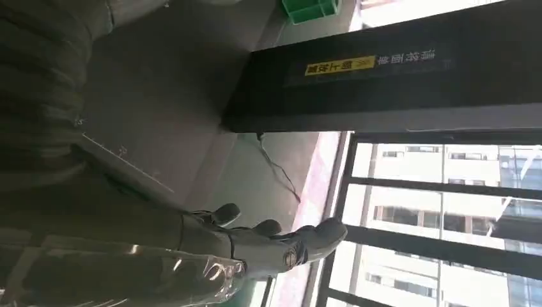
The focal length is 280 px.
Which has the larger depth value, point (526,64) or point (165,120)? Point (165,120).
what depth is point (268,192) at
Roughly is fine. Around 22 inches.
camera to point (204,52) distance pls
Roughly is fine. Around 14 inches.
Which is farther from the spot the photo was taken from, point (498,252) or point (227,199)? Point (498,252).
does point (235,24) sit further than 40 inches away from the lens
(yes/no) No.
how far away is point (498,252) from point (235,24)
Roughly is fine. Around 85 inches.
